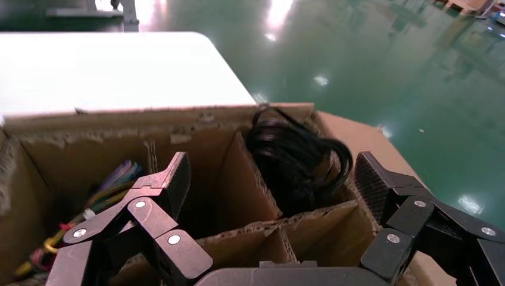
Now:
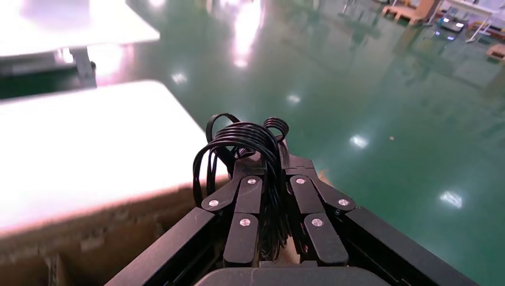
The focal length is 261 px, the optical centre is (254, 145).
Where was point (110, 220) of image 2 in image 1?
[198, 121]
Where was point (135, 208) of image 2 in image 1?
[219, 114]
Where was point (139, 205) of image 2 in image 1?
[223, 111]
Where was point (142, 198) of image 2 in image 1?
[226, 105]
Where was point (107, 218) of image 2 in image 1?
[196, 118]
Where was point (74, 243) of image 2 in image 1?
[166, 134]
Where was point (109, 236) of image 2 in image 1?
[193, 136]
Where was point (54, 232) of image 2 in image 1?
[153, 119]
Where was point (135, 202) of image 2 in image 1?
[220, 108]
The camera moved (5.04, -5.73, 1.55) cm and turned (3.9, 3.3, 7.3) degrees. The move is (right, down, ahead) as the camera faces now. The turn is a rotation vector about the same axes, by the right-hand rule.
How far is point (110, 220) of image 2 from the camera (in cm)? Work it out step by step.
Same point in image 1: (198, 121)
Lens distortion: small
Corrected for the turn = (198, 121) rotated by (-3.9, -3.3, -7.3) degrees = (181, 147)
Disparity in y = 147 − 220 = -73 px
Pixels from centre = 147 − 145 = 2 px
Depth = (focal length × move down − pixels from centre × move ahead) ÷ disparity = (261 × (-5.73) − 2 × 1.55) ÷ (-73) = (-1495.53 − 3.1) ÷ (-73) = -1498.63 ÷ (-73) = 20.5 cm
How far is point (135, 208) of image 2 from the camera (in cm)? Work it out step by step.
Same point in image 1: (219, 114)
Lens distortion: small
Corrected for the turn = (219, 114) rotated by (-3.9, -3.3, -7.3) degrees = (201, 137)
Disparity in y = 137 − 208 = -71 px
Pixels from centre = 137 − 145 = -8 px
Depth = (focal length × move down − pixels from centre × move ahead) ÷ disparity = (261 × (-5.73) − (-8) × 1.55) ÷ (-71) = (-1495.53 − (-12.4)) ÷ (-71) = -1483.13 ÷ (-71) = 20.9 cm
